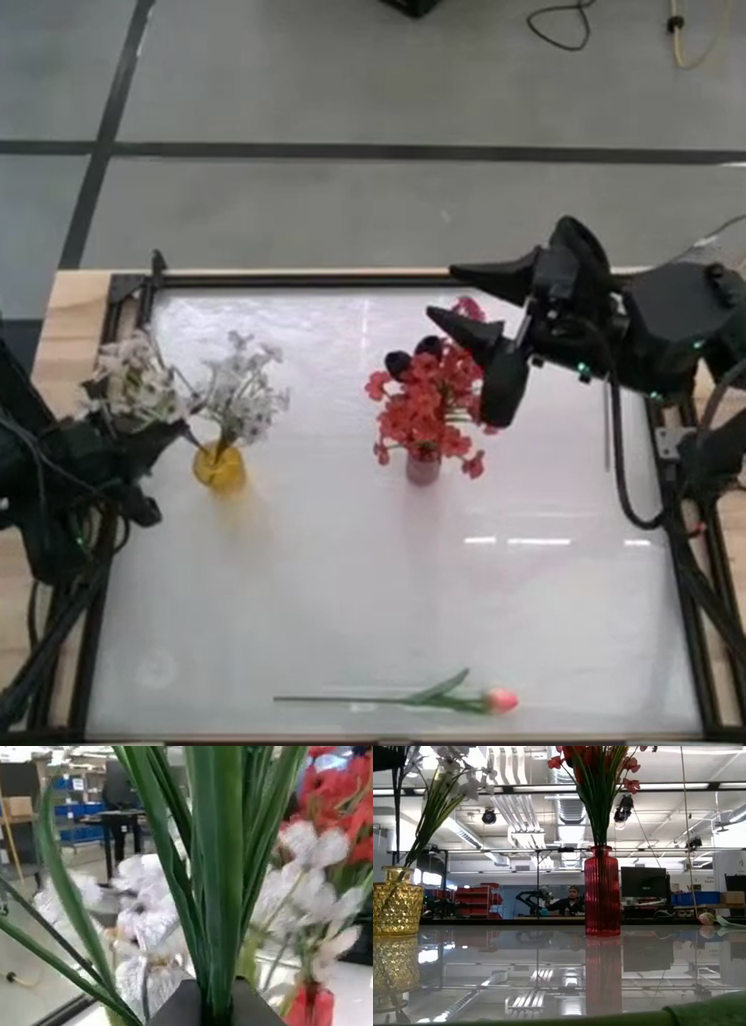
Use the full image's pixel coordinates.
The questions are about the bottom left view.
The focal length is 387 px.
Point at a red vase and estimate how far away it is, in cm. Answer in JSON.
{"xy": [312, 1014], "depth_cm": 41.2}
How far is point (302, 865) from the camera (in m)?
0.300
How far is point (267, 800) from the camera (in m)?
0.095
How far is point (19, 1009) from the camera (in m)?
2.422
